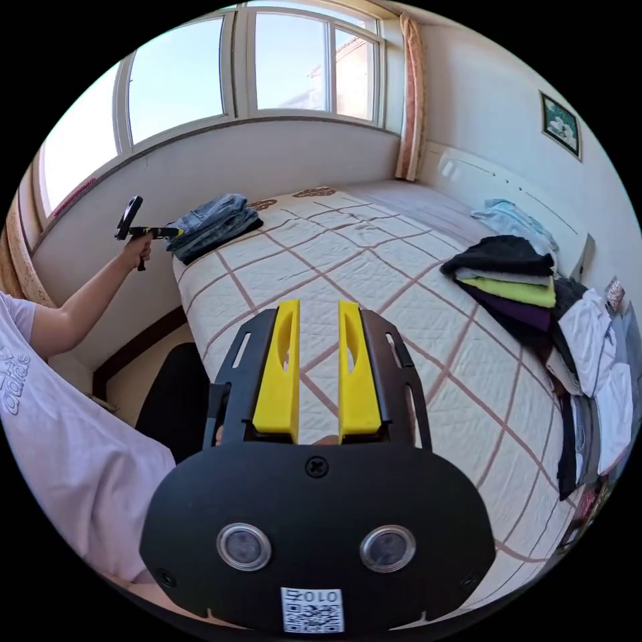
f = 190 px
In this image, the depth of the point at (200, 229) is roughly 53.9 centimeters.
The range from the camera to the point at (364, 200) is 89.0 centimeters.
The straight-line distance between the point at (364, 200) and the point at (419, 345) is 92.3 centimeters.
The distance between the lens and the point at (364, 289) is 44.2 centimeters.
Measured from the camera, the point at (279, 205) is 83.7 centimeters away.
